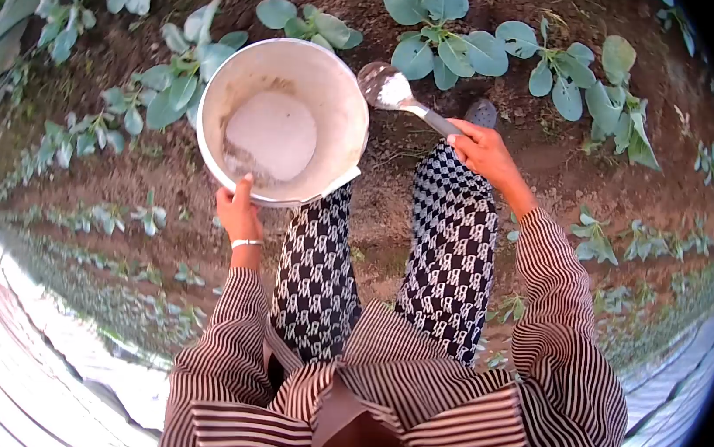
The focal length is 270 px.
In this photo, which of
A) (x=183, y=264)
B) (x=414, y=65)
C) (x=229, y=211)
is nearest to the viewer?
(x=229, y=211)

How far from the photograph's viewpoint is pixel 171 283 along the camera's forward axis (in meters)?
1.730

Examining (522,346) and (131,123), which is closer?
(522,346)

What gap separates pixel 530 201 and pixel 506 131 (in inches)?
24.95

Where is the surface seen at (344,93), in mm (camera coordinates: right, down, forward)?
(-22, -263, 499)

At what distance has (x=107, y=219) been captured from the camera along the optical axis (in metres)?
0.991

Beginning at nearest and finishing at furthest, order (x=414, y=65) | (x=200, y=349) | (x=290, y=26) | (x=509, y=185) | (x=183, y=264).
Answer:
1. (x=200, y=349)
2. (x=509, y=185)
3. (x=290, y=26)
4. (x=414, y=65)
5. (x=183, y=264)

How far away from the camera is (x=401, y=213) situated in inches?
40.62

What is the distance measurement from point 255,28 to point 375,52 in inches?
14.01

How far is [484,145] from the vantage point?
0.348 meters

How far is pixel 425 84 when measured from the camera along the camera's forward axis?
2.361 feet

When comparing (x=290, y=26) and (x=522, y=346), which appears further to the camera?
(x=290, y=26)

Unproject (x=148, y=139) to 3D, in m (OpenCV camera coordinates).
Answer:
(-0.913, -0.382, 0.879)

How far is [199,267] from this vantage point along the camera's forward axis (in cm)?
149.7

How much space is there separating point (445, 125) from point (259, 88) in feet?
1.485

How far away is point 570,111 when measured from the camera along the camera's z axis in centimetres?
54.8

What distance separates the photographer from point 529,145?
32.58 inches

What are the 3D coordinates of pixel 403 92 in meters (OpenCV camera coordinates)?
(0.081, -0.217, 0.407)

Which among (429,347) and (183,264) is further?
(183,264)

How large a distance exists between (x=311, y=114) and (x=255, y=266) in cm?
45.3

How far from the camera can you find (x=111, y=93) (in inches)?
22.24

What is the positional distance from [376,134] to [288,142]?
31.9 centimetres

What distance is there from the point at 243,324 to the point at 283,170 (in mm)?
505
